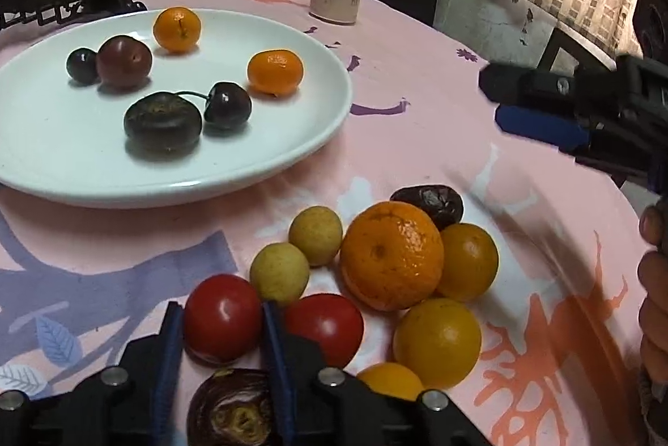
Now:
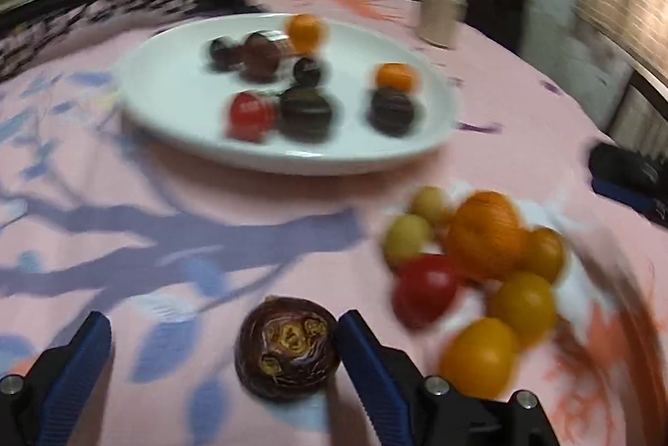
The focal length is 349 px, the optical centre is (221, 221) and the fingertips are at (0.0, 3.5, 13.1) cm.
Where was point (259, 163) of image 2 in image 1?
[111, 200]
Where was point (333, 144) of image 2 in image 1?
[196, 162]
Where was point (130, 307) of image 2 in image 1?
out of view
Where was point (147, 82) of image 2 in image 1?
out of view
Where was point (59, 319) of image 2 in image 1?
out of view
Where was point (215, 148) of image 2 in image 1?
[61, 189]
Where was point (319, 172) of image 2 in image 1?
[180, 201]
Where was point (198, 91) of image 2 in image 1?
[59, 114]
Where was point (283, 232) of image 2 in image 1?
[139, 276]
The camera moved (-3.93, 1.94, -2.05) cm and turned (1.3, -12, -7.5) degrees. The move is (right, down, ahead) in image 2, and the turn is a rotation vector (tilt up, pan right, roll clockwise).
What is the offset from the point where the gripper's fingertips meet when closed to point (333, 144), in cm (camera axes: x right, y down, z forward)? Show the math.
Match in image 1: (196, 162)
Lens distortion: too large to triangulate
Estimated depth ≈ 20.4 cm
Right of the camera ≈ 6.9 cm
Down from the camera ≈ -4.8 cm
From the fingertips = (right, down, depth) − fingertips = (6.9, -4.8, 20.4) − (0.0, 3.5, 13.1) = (6.9, -8.3, 7.3) cm
Between the fingers? no
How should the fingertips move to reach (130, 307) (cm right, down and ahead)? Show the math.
Match in image 1: out of view, so can't triangulate
Estimated depth ≈ 14.6 cm
Right of the camera ≈ -4.0 cm
Down from the camera ≈ 3.7 cm
From the fingertips = (right, down, depth) − fingertips = (-4.0, 3.7, 14.6) − (0.0, 3.5, 13.1) = (-4.0, 0.2, 1.5) cm
Between the fingers? maybe
